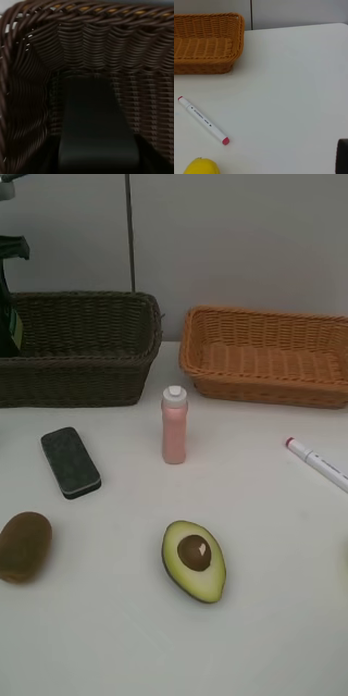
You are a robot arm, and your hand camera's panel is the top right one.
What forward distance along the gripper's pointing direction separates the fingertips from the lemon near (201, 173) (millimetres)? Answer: 166 millimetres
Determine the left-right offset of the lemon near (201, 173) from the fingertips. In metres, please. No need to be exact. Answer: Left by 0.07 metres
